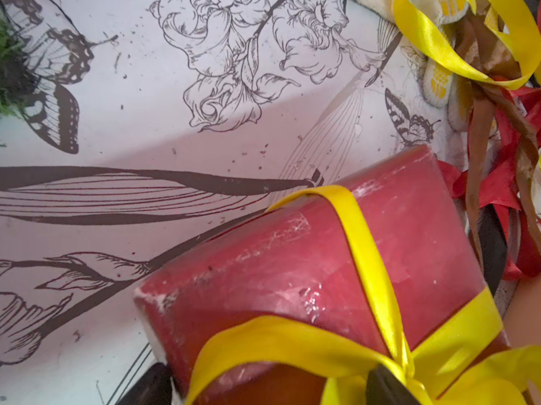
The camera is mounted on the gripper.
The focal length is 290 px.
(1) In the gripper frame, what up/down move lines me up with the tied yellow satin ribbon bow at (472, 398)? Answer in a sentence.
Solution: The up/down move of the end effector in its own frame that lines it up with the tied yellow satin ribbon bow at (472, 398) is 21 millimeters down.
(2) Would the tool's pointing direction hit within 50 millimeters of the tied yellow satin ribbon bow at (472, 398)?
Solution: nope
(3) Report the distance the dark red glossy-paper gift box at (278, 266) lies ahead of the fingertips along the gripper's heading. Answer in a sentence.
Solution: Counting only the direction the gripper points, the dark red glossy-paper gift box at (278, 266) is ahead of the jaw tips by 17 millimeters.
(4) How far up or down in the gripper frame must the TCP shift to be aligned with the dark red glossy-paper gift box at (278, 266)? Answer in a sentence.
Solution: In the end effector's frame, the dark red glossy-paper gift box at (278, 266)'s up/down displacement from the approach line is 30 millimeters up.
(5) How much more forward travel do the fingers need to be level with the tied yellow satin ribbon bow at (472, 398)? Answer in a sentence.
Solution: For the fingertips to be even with the tied yellow satin ribbon bow at (472, 398), the arm must advance 8 millimeters.
